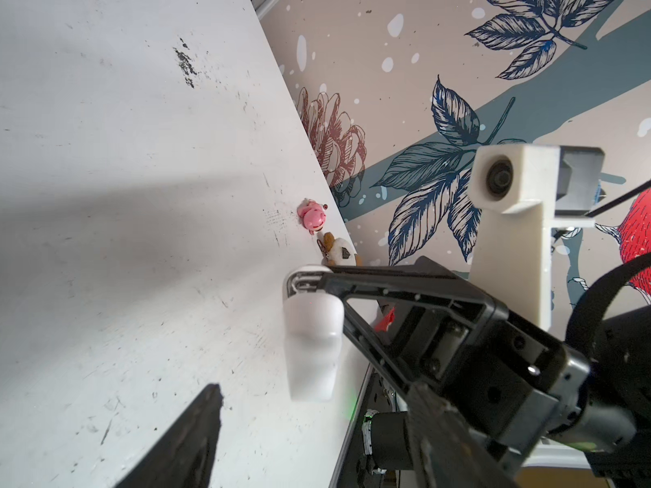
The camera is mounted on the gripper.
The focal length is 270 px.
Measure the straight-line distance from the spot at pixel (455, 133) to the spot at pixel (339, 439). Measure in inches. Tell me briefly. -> The distance is about 20 inches.
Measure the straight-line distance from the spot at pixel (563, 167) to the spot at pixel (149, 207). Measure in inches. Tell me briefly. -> The distance is about 11 inches.
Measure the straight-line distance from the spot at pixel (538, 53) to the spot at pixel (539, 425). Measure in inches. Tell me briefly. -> The distance is about 21 inches.
